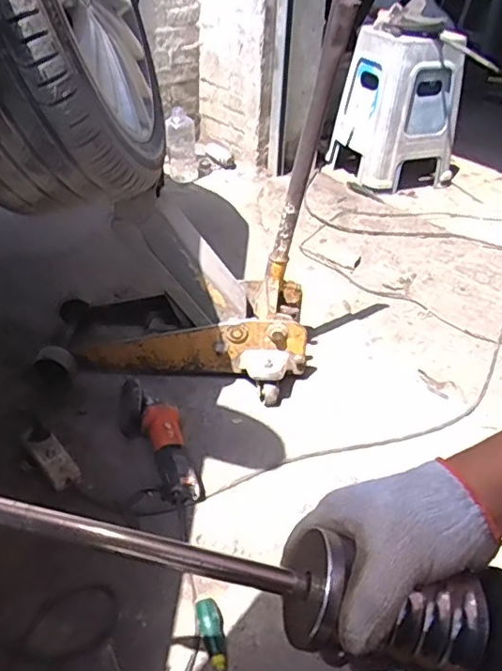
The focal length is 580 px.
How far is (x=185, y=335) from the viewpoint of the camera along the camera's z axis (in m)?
1.207

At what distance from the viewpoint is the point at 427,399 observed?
4.068 feet

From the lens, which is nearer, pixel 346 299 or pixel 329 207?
pixel 346 299

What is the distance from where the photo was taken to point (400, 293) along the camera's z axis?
154.7cm

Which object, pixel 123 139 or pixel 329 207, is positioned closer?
pixel 123 139

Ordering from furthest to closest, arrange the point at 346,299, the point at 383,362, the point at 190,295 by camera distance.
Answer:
the point at 346,299 → the point at 383,362 → the point at 190,295

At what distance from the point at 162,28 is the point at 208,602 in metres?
2.068

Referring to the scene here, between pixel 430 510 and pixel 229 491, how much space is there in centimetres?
74.0

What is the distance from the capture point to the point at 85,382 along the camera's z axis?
1.250 m

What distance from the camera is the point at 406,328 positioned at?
1.432 metres

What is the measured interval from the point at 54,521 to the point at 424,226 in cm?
172.6

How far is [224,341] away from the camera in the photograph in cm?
120.6

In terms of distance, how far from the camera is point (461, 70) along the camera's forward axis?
2063 millimetres

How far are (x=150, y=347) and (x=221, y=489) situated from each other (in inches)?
14.23

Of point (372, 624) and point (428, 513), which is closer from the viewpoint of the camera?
point (372, 624)

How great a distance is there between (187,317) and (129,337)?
14.8cm

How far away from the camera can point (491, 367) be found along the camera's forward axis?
1.297 m

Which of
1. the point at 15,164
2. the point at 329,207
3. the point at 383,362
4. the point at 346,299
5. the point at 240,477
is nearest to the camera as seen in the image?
the point at 15,164

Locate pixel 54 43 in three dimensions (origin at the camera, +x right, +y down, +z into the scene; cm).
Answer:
(-23.1, -34.2, 69.7)

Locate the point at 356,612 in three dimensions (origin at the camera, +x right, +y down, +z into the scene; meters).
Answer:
(0.053, 0.139, 0.287)

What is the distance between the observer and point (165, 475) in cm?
101.1

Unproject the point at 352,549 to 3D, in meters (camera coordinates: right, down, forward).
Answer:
(0.058, 0.121, 0.327)

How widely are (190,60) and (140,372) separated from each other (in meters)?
1.574
